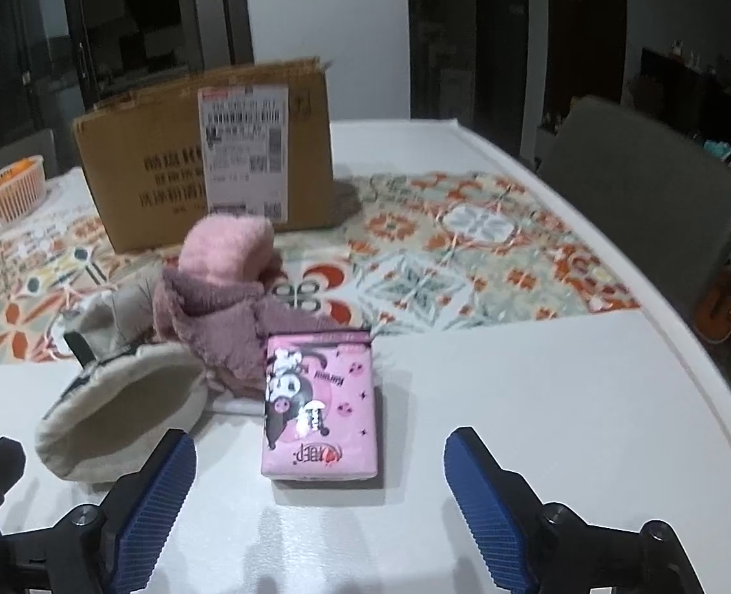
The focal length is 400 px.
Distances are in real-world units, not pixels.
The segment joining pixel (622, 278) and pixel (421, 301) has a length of 203 millimetres.
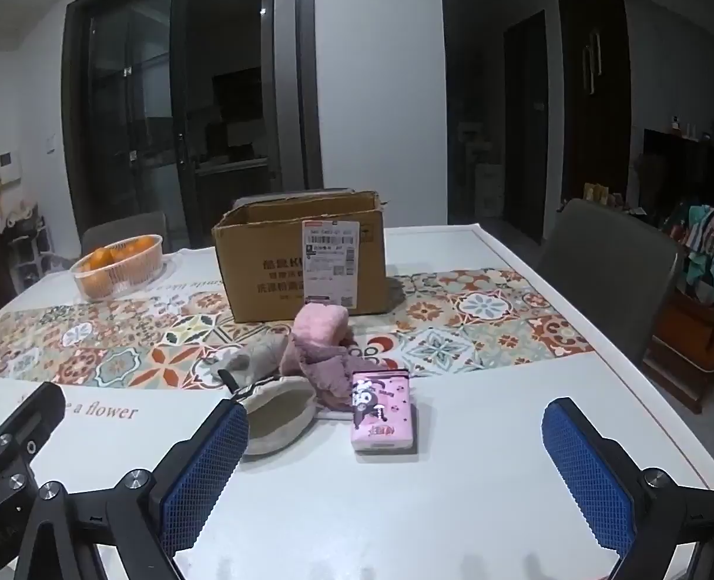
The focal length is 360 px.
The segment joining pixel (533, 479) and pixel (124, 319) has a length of 671 millimetres.
